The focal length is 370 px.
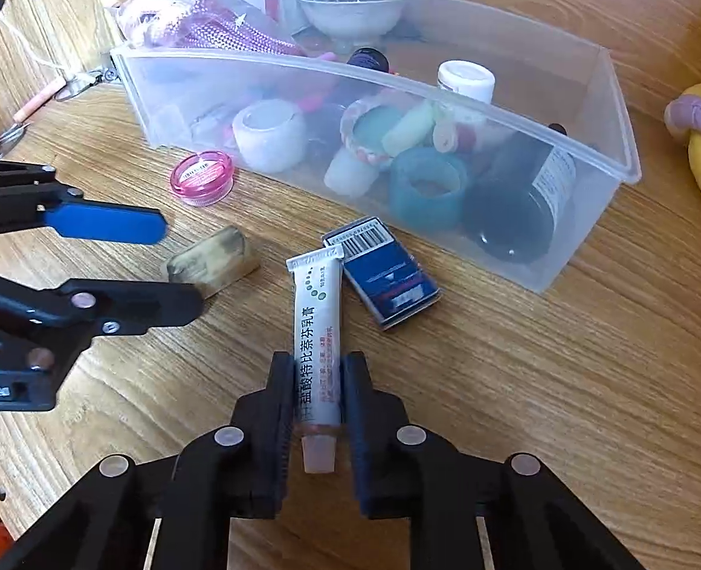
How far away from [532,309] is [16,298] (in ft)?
0.602

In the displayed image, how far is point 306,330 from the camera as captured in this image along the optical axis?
0.127m

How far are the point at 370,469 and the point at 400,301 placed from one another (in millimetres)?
75

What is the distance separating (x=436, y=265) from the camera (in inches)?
6.23

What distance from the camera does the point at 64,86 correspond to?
12.41 inches

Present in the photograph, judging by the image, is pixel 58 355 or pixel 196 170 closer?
pixel 58 355

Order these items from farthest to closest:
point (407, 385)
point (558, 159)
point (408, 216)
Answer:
1. point (408, 216)
2. point (407, 385)
3. point (558, 159)

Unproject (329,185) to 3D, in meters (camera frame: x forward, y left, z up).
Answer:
(0.167, 0.009, 0.045)

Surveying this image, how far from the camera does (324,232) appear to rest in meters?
0.170

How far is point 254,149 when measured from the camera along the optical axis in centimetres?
17.2

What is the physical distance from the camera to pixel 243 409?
0.295ft

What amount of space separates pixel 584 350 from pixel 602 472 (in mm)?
52

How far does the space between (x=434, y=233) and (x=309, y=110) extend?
2.85 inches

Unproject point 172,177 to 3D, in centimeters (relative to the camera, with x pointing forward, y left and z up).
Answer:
(17.7, 9.4, 5.7)

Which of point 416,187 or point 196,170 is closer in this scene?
point 416,187

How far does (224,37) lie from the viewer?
0.145 meters

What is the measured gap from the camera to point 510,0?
25.2 cm

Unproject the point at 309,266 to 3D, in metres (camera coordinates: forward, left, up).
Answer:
(0.146, 0.016, 0.007)

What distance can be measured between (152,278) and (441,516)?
152mm

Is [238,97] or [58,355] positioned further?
[238,97]

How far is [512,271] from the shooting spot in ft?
0.482

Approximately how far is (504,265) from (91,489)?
15.7cm

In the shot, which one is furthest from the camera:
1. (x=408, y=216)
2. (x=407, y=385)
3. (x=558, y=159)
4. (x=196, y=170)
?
(x=196, y=170)
